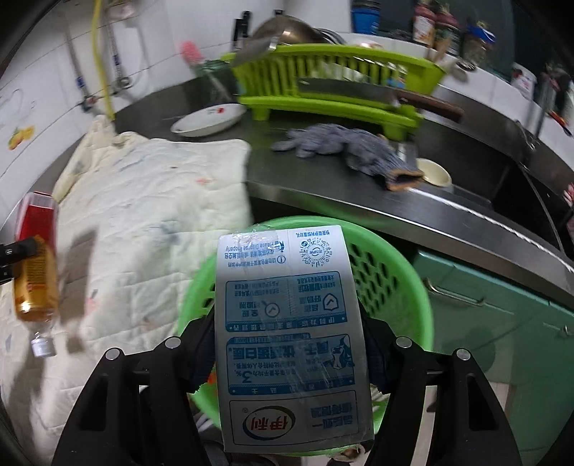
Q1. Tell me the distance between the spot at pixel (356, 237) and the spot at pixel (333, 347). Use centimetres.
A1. 20.3

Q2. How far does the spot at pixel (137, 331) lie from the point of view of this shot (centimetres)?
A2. 22.5

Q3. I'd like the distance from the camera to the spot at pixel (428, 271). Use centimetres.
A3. 27.0

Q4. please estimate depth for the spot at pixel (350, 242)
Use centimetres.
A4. 27.5

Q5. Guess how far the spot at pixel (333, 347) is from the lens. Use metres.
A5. 0.081

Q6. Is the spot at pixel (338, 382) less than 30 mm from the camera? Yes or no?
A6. no

